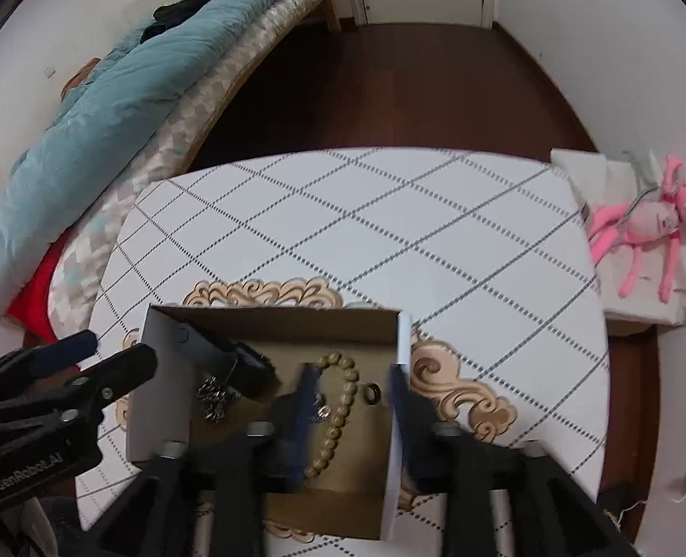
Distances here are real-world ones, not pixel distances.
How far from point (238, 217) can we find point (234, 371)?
0.168 metres

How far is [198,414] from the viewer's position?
0.209 m

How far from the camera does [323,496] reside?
161 millimetres

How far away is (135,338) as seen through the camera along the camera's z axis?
10.06 inches

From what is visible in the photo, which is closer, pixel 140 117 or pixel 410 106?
pixel 140 117

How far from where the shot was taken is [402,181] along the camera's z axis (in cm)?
26.3

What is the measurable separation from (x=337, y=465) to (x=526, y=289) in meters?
0.195

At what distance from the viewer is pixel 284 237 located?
26.3cm

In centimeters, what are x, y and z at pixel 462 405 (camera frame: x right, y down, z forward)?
(8.3, 8.7, 17.9)

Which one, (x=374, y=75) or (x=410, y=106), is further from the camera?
(x=374, y=75)

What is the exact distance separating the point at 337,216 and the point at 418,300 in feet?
0.344

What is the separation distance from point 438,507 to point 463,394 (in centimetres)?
8.6

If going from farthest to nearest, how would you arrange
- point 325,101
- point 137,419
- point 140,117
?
point 325,101 → point 140,117 → point 137,419

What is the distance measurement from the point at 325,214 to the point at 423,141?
0.783 m

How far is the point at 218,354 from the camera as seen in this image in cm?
17.5

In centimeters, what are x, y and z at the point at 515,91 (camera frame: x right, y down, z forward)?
(74.2, -84.1, 94.1)

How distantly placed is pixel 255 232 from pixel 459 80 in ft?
4.139

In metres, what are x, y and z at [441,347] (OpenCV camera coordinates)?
(0.070, 0.049, 0.199)

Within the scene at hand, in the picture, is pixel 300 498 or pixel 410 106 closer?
pixel 300 498

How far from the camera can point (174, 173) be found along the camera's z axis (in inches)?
17.20

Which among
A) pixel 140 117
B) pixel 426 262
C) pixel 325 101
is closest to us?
pixel 426 262

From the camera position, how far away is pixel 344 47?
4.287ft

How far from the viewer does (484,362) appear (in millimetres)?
187
